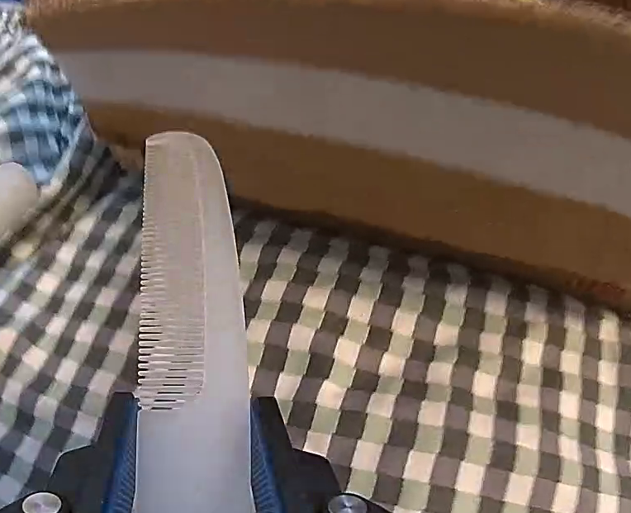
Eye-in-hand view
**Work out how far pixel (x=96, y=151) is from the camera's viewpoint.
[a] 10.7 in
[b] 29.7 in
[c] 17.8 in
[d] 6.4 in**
a

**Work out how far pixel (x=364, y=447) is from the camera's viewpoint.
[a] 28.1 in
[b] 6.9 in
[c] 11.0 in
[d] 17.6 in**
b

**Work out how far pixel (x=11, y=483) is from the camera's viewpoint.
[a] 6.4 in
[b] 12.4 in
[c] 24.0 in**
a

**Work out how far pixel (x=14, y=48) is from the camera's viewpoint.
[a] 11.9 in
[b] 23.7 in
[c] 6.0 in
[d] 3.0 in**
a

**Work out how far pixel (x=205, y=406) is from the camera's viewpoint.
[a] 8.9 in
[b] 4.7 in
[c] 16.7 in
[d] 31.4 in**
b

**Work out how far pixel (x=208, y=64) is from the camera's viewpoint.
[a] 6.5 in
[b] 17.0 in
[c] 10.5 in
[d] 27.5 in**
a

